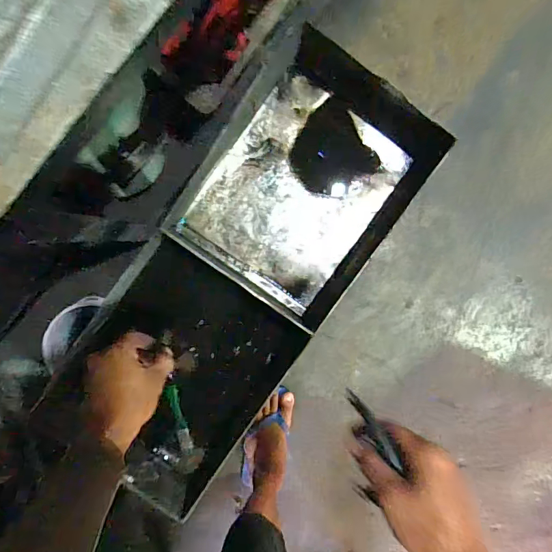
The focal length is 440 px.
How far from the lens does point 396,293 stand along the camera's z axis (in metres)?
1.055

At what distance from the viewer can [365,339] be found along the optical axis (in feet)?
3.472

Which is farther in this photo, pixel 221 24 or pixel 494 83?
pixel 494 83

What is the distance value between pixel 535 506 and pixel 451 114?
3.377 ft

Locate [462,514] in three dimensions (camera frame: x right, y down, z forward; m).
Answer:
(0.151, 0.193, 0.357)

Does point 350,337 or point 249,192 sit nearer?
point 249,192

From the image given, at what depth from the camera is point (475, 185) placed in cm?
111.4

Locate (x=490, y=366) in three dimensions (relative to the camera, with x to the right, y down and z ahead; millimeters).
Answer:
(539, 227, 1104)

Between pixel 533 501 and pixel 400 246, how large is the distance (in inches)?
29.44

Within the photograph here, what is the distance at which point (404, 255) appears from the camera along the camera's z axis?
1.056 meters

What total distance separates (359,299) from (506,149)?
22.19 inches

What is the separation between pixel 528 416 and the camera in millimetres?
1124

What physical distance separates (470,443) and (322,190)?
2.588ft

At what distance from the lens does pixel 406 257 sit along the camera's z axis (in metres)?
1.057

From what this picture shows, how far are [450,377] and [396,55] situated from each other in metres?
0.801

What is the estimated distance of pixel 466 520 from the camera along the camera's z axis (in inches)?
13.99

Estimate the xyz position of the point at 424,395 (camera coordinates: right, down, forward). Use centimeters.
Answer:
(36.5, 29.3, 108.1)

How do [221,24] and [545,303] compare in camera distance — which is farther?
[545,303]

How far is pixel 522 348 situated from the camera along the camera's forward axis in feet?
3.622

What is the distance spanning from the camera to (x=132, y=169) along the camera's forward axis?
0.836 metres

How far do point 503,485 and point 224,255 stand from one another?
3.233 feet
